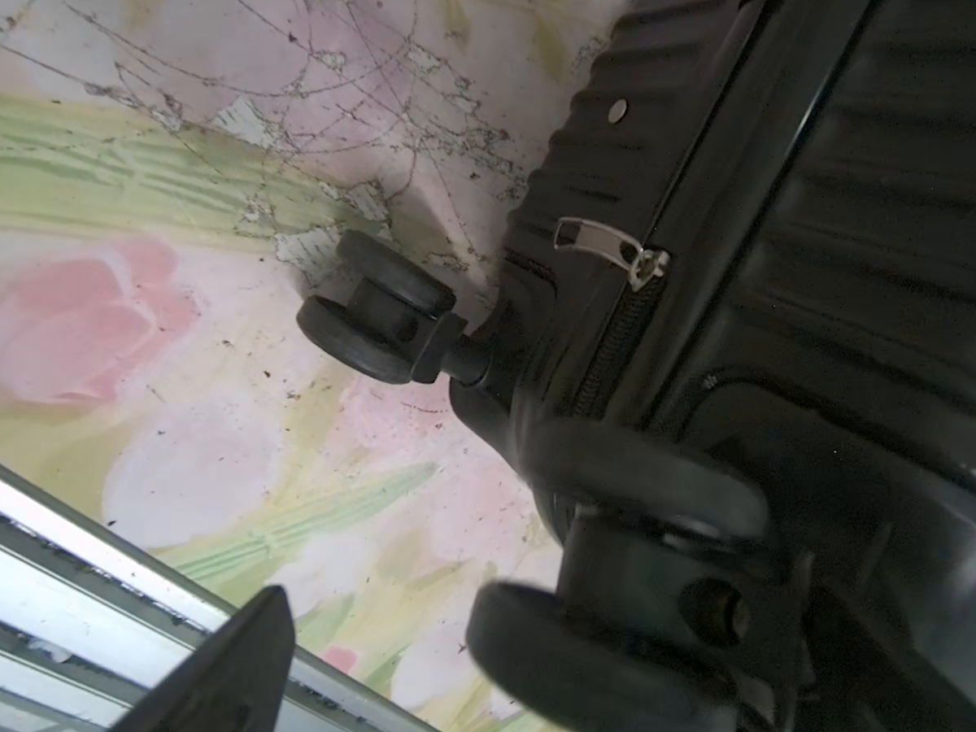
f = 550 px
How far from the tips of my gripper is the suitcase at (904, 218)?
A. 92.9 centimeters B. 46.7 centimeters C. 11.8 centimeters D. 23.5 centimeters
C. 11.8 centimeters
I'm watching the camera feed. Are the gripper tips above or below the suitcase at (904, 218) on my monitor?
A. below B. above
A. below
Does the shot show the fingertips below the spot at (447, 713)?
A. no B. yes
A. no
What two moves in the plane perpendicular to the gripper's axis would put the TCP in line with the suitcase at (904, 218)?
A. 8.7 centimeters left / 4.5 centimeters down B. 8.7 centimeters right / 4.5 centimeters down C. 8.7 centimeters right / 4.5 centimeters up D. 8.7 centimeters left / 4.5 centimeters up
C. 8.7 centimeters right / 4.5 centimeters up
